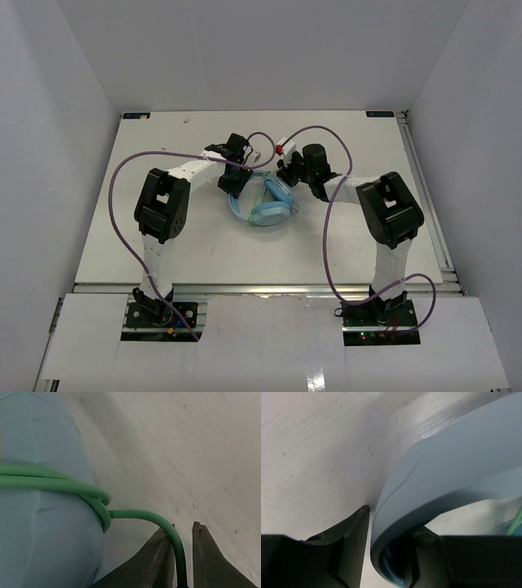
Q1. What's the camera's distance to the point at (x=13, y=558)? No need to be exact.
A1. 97mm

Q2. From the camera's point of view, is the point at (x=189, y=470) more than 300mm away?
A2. no

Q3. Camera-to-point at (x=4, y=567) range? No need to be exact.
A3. 97mm

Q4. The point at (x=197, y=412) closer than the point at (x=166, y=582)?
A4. no

